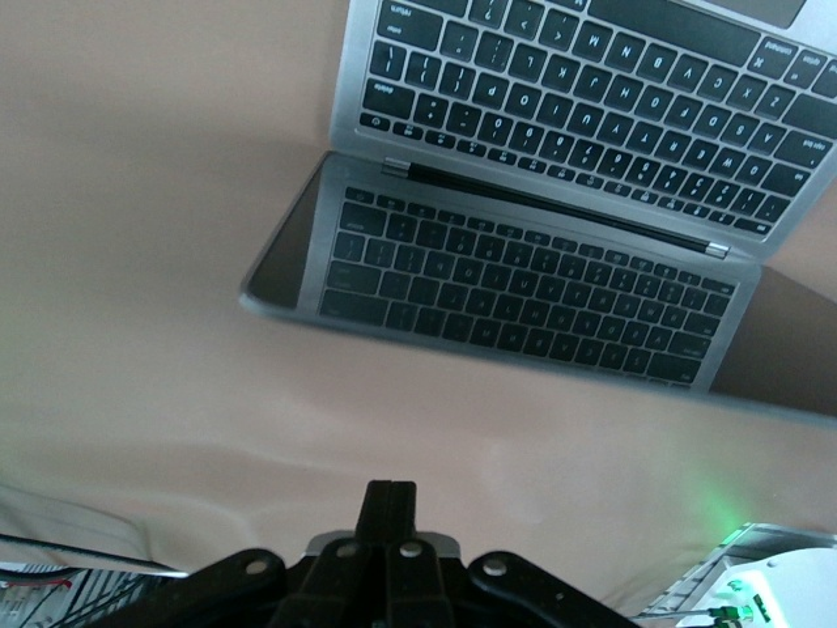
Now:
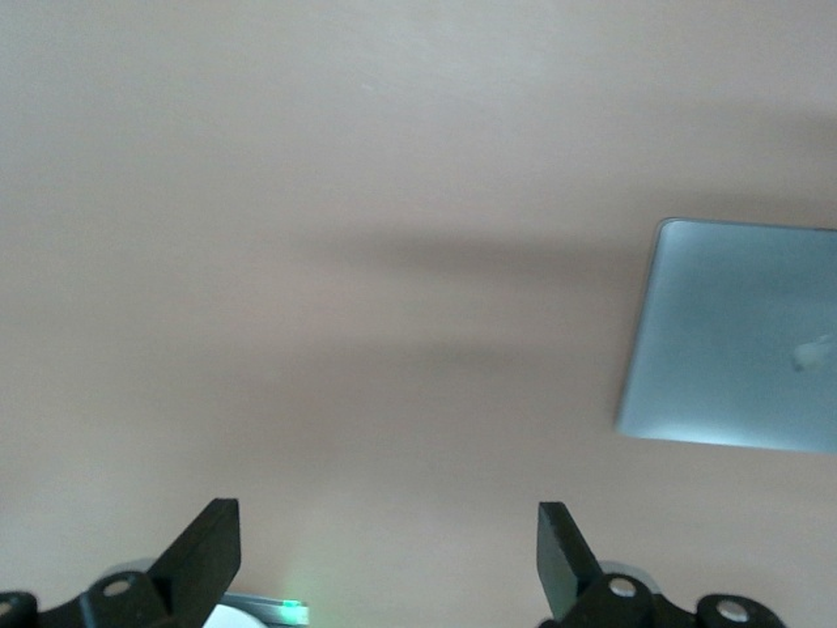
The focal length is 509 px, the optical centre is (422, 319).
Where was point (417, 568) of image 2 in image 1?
[42, 346]
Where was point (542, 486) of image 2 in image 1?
[216, 231]
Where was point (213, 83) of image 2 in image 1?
out of view
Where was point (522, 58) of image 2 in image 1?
out of view
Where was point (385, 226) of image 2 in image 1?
out of view
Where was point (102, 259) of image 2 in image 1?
out of view
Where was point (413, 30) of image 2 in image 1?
out of view
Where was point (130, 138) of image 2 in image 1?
out of view
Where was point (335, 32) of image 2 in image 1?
out of view
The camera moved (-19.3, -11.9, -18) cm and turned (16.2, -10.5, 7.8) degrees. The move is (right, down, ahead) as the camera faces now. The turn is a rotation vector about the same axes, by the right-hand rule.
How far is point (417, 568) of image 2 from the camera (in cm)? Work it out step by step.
Match in image 1: (42, 346)
Lens distortion: small
With the camera's turn undone = (42, 346) rotated by (-16.2, 10.5, -7.8) degrees = (168, 529)
Shift in x = 168 − 417 = -249 px
Pixels from centre = 168 − 422 = -254 px
Depth = (focal length × move right − pixels from centre × move ahead) / shift = (509 × (-19.3) − (-254) × (-18)) / (-249) = (-9823.7 − 4572) / (-249) = -14395.7 / (-249) = 57.8 cm
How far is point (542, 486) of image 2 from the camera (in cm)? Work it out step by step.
Match in image 1: (216, 231)
Lens distortion: small
With the camera's turn undone = (216, 231) rotated by (-16.2, 10.5, -7.8) degrees = (319, 398)
Shift in x = 319 − 542 = -223 px
Pixels from centre = 319 − 422 = -103 px
Depth = (focal length × move right − pixels from centre × move ahead) / shift = (509 × (-19.3) − (-103) × (-18)) / (-223) = (-9823.7 − 1854) / (-223) = -11677.7 / (-223) = 52.4 cm
